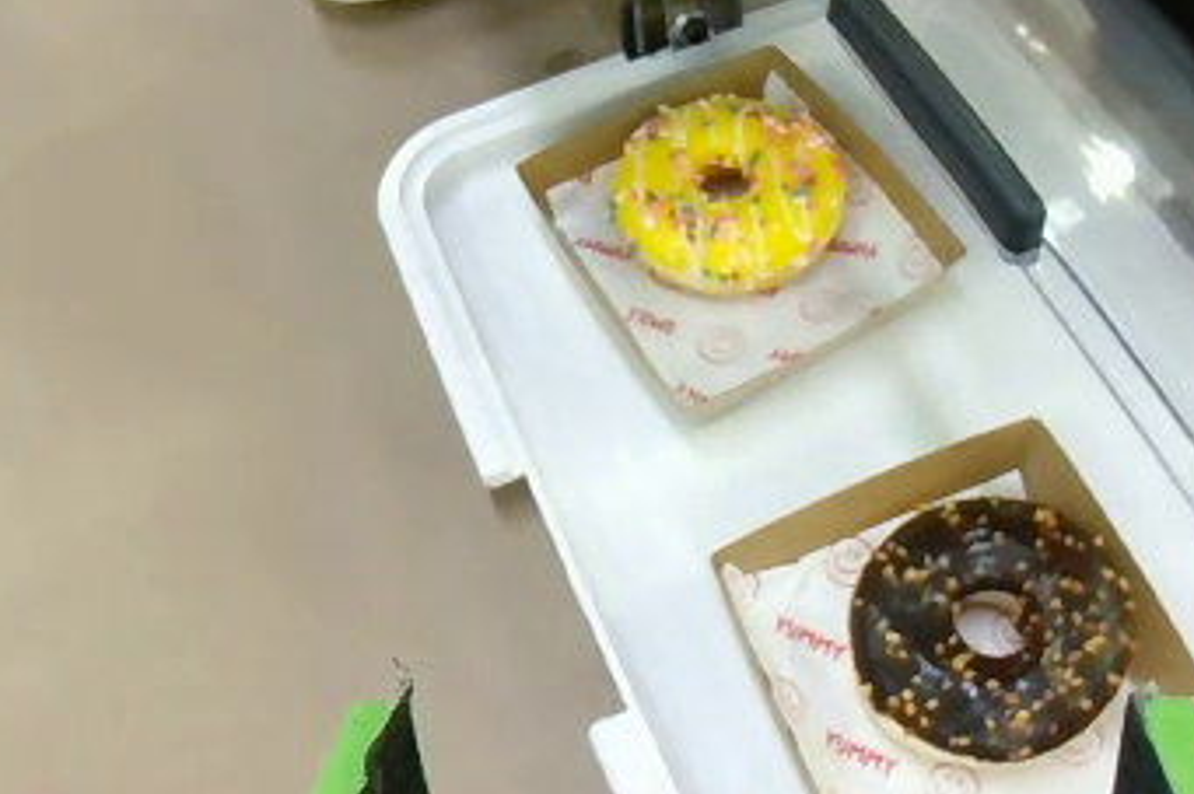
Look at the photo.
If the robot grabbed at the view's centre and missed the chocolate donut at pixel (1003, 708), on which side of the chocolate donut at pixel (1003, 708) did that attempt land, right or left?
left
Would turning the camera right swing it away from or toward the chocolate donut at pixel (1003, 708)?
toward
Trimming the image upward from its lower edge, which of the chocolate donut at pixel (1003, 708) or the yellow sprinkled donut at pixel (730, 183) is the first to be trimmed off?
the chocolate donut
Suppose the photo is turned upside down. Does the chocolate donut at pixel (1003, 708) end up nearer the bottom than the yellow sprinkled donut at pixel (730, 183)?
no
